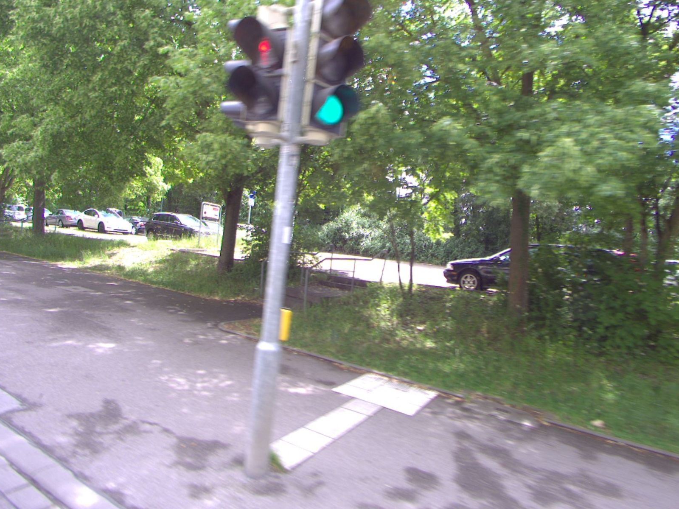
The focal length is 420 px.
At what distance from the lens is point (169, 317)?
7055mm

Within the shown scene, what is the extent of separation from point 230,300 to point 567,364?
684cm

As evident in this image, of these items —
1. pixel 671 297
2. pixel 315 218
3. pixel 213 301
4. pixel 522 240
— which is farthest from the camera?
pixel 315 218

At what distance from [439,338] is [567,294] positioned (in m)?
2.62

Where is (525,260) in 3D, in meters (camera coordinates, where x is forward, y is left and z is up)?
(7.96, -3.53, -0.11)

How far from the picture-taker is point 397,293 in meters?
9.88

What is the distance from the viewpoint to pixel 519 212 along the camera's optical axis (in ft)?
26.2

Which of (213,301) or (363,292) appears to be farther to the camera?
(363,292)

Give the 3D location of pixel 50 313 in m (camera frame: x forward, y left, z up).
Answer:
(6.31, 4.38, -0.86)

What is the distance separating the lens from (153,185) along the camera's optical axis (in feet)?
67.6

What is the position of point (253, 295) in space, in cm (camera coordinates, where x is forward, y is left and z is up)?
(1034, 214, -98)

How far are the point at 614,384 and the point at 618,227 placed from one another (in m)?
5.13

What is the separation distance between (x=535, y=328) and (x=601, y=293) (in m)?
1.23

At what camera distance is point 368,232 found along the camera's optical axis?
3162cm

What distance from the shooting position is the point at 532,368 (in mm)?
5975

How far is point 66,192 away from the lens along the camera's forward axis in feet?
54.5

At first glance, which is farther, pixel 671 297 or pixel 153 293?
pixel 153 293

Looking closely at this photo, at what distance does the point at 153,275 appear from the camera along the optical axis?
11.9 meters

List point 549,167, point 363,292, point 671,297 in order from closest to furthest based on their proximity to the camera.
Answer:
1. point 549,167
2. point 671,297
3. point 363,292

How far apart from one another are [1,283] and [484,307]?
1003cm

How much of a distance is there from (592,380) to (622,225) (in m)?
4.98

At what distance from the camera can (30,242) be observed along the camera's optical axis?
17.4 meters

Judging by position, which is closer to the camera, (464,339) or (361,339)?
(361,339)
